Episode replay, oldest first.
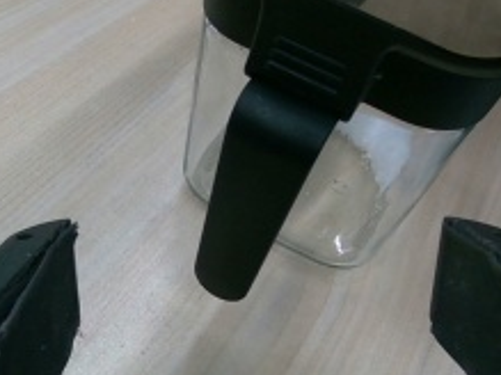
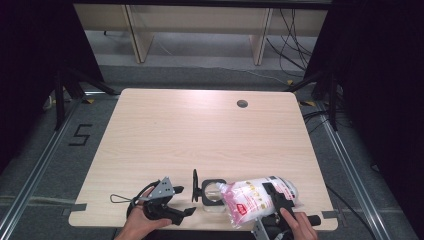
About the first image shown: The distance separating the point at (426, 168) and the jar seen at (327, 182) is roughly 2.4 cm.
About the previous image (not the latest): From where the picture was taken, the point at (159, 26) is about 22.9 cm away.
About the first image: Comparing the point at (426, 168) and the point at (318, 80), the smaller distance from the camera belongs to the point at (318, 80).
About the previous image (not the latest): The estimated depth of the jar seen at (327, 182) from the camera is 13.3 cm.
